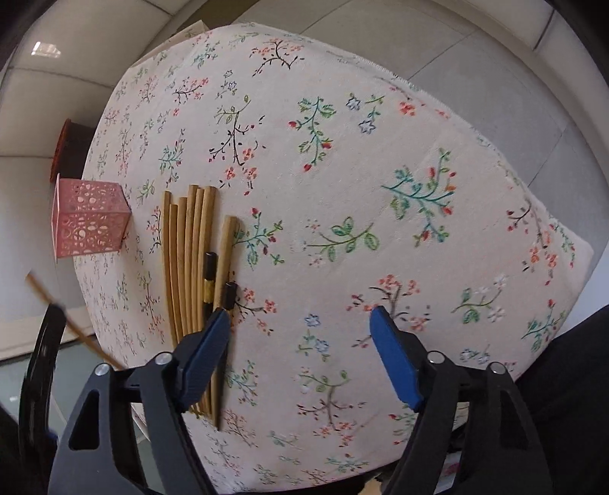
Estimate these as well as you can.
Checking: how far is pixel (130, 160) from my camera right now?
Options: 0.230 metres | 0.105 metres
0.230 metres
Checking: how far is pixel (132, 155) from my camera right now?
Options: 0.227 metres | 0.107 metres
0.227 metres
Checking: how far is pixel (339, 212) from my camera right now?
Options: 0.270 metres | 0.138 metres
0.138 metres
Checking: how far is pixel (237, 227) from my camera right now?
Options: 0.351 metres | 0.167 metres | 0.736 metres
0.167 metres
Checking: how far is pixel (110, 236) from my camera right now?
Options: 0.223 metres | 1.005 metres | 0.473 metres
0.223 metres
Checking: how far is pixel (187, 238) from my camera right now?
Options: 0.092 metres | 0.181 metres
0.181 metres
